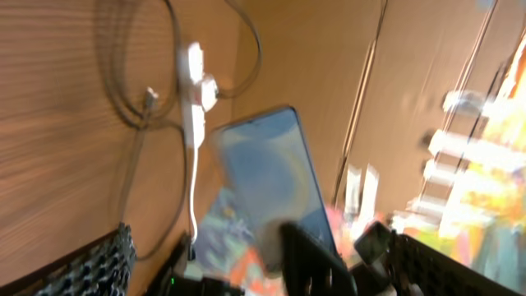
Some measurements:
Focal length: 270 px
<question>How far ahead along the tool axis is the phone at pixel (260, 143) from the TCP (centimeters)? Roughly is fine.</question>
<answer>Around 14 centimeters</answer>
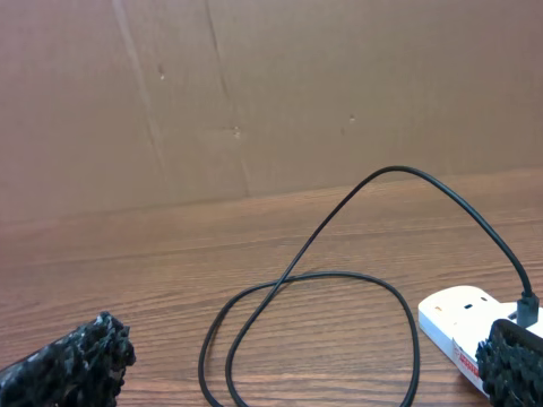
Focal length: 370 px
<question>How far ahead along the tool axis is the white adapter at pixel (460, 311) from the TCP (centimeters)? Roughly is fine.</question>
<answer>Around 17 centimeters</answer>
